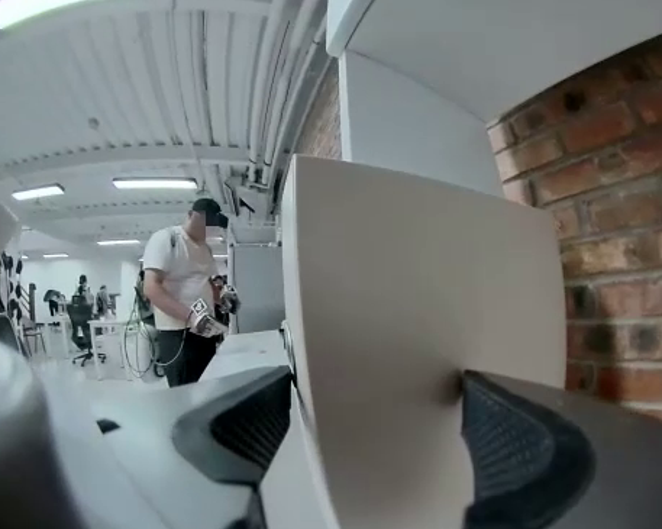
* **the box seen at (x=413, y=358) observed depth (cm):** 8
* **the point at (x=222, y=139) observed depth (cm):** 224
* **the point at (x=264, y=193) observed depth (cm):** 307
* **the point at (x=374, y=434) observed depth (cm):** 7
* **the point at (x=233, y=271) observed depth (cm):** 200
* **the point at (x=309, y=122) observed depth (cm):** 166
